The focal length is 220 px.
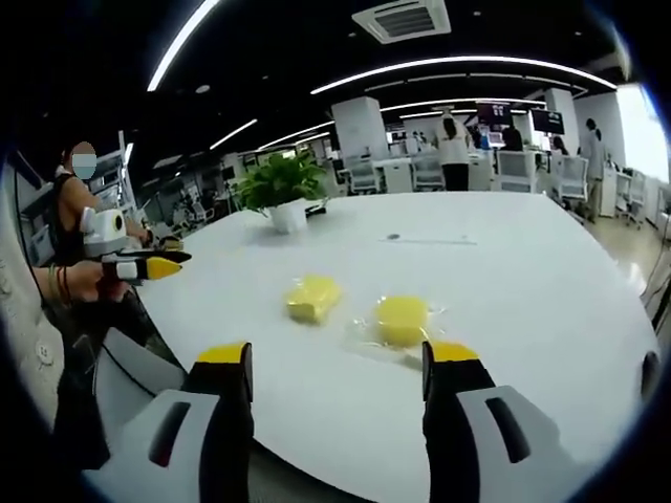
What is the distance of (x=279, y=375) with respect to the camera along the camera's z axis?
0.921 feet

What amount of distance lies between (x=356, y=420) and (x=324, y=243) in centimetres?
56.5

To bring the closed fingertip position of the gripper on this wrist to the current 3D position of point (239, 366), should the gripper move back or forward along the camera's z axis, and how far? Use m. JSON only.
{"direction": "back", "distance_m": 0.050}

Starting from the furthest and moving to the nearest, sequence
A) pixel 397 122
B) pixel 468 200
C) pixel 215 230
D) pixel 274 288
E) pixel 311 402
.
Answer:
1. pixel 397 122
2. pixel 215 230
3. pixel 468 200
4. pixel 274 288
5. pixel 311 402

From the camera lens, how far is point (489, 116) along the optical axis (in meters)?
2.211

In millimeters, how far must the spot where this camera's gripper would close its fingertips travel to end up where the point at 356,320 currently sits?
248

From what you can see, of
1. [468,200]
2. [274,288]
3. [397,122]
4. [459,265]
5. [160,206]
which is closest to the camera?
[459,265]

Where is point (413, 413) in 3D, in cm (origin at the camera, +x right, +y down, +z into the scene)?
(8.7, 18.8, 18.9)

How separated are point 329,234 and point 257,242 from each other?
0.337m

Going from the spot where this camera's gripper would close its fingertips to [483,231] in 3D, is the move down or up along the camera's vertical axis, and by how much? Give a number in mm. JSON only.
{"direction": "up", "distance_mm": 105}

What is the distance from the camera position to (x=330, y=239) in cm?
74.3

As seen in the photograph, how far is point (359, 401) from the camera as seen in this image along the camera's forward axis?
0.223 metres

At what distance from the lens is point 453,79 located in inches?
151.07

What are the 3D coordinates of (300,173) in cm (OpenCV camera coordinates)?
(-14.2, -28.7, 81.1)

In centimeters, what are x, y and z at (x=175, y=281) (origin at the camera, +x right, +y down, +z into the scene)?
(-64.8, 13.4, 70.9)

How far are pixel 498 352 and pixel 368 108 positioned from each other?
6.026 m

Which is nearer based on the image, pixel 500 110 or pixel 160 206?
pixel 500 110

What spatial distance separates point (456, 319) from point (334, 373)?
0.205 m

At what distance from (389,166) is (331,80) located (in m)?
2.434

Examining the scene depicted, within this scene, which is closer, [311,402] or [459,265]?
[311,402]

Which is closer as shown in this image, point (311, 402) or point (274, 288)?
point (311, 402)

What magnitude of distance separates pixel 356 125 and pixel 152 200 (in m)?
5.839

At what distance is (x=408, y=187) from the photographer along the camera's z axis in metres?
3.074

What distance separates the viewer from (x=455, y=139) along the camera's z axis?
2.143 metres

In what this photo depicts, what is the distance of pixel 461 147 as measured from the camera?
7.080 ft

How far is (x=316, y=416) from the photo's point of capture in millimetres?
211

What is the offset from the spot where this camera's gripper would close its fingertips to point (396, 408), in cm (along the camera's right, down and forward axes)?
(5.8, 13.2, 7.4)
